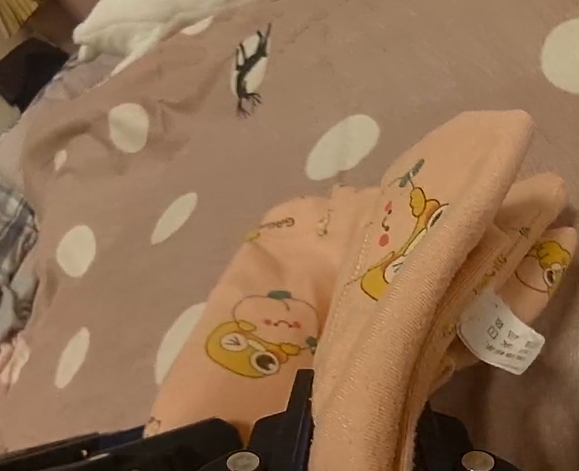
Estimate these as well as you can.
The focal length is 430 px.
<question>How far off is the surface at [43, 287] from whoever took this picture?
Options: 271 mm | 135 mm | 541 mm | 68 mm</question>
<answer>541 mm</answer>
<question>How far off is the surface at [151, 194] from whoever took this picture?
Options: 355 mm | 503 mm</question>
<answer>503 mm</answer>
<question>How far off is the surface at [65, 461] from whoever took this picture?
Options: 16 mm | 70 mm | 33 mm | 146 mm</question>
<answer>146 mm</answer>
